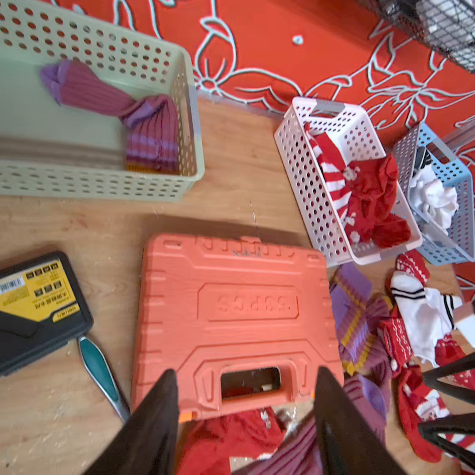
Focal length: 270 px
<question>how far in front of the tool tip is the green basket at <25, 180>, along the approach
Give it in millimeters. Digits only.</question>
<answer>212</answer>
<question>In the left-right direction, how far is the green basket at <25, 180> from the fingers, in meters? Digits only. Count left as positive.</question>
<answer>0.232</answer>
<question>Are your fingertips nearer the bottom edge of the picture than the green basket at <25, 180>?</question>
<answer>yes</answer>
